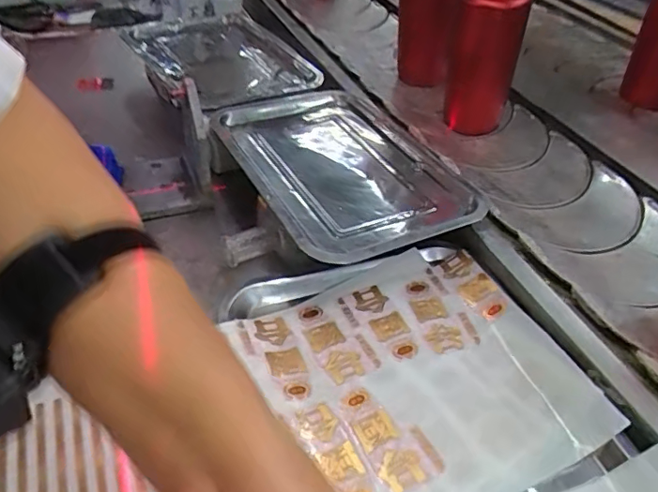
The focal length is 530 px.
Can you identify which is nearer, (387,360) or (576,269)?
(387,360)

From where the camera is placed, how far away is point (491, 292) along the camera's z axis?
498mm

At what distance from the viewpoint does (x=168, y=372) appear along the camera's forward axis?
21.6cm

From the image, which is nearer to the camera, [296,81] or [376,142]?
[376,142]

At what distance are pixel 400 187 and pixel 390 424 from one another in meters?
0.262

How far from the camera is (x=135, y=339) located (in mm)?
221

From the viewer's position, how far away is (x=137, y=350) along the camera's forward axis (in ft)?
0.721

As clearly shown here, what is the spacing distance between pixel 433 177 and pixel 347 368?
23.7 cm

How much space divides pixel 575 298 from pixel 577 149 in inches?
9.71

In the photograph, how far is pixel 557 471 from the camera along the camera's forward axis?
380 mm

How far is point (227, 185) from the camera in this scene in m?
0.626

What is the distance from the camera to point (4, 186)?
0.239 meters

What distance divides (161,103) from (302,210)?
38.2 centimetres

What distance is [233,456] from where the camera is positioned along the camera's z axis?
202mm

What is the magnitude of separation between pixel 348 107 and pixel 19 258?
1.622 ft

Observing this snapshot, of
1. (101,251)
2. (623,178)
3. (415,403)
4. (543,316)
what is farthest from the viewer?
(623,178)

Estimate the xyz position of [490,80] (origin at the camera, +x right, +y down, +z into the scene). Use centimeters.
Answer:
(21.8, -22.4, 70.6)

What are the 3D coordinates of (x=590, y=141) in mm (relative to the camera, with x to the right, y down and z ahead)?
(314, -125, 627)

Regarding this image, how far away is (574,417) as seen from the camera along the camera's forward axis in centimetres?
40.1

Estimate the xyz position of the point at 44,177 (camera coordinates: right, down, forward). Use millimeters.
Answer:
(-132, -32, 246)

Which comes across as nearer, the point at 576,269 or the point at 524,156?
the point at 576,269

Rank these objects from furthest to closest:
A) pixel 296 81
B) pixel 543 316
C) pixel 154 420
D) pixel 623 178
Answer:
1. pixel 296 81
2. pixel 623 178
3. pixel 543 316
4. pixel 154 420

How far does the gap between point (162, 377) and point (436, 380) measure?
278mm
